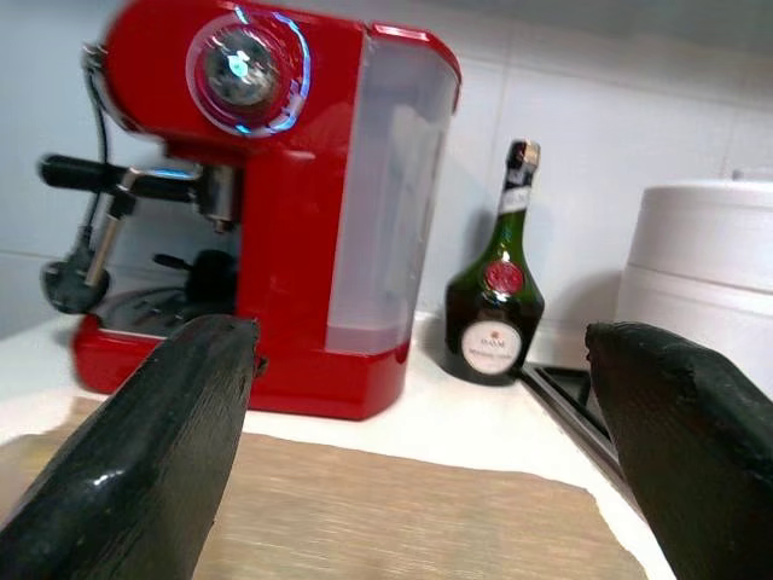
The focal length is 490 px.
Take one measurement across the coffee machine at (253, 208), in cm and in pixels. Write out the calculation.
True span ≈ 32.6 cm
Edge pixels: (41, 174), (426, 237)
Span in pixels = √((426 − 41)² + (237 − 174)²) = 390 px
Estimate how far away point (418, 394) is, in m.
0.450
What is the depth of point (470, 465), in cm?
33.4
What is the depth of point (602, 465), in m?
0.357
